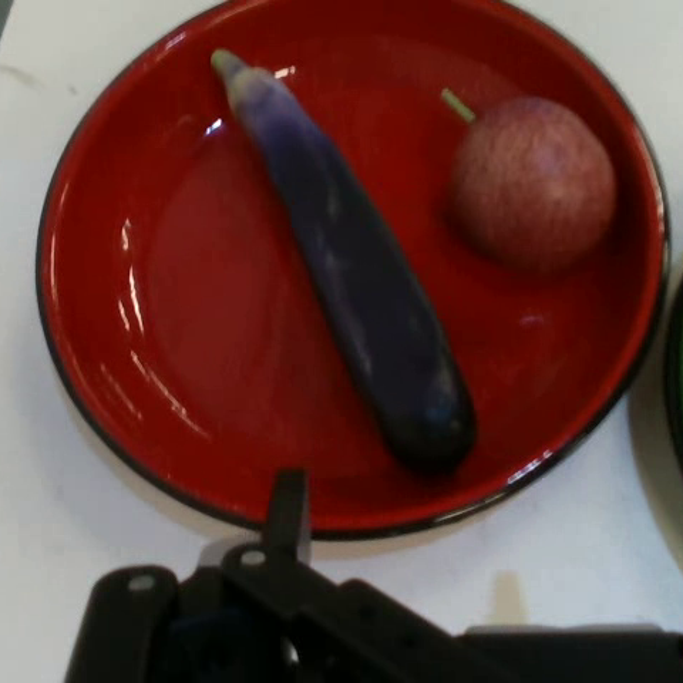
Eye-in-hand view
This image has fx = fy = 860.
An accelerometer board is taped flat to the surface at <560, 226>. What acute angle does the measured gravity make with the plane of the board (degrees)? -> 32°
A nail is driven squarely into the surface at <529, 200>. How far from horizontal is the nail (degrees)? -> 50°
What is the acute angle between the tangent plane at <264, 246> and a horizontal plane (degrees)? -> 1°
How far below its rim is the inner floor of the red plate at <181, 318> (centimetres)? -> 3.5 cm
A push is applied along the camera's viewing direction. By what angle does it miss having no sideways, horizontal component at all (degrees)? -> 22°
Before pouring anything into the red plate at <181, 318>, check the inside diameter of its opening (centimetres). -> 22.8 cm
